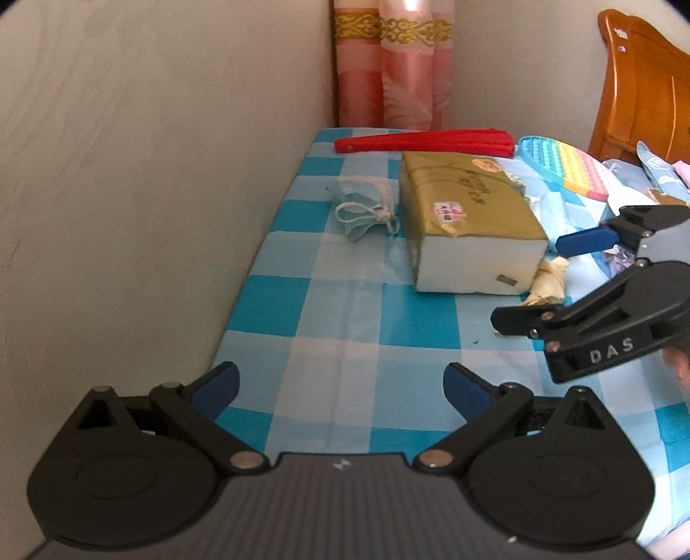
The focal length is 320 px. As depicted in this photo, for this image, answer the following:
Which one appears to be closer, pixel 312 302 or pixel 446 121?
pixel 312 302

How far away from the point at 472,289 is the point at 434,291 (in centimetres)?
2.9

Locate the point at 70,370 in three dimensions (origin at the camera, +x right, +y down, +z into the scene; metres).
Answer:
(-0.102, 0.030, 0.086)

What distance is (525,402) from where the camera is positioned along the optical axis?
81 millimetres

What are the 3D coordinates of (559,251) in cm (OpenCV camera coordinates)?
(17.8, -3.1, 21.9)

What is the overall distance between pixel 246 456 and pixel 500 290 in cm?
21.7

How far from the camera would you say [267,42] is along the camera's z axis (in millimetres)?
225

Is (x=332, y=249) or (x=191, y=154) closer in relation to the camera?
(x=191, y=154)

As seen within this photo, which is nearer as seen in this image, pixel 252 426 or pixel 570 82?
pixel 252 426

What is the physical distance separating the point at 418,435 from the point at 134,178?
0.195 meters

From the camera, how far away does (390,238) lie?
28.2 cm

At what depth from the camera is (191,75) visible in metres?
0.137

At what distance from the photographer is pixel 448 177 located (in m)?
0.235

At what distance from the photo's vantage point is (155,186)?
0.132 meters

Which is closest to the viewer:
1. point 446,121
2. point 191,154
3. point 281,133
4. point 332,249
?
point 191,154

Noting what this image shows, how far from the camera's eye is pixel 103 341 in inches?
4.19

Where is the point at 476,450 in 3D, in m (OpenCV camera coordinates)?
(0.030, 0.036, 0.062)

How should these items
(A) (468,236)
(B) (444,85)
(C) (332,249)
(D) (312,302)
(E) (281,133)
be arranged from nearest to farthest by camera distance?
(A) (468,236)
(D) (312,302)
(C) (332,249)
(E) (281,133)
(B) (444,85)

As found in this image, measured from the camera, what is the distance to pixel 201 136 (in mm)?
165

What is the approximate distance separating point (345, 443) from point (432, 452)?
0.115 meters

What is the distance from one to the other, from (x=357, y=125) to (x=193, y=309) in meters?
0.561

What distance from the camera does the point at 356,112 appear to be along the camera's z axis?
582mm

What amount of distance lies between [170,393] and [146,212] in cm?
9.0
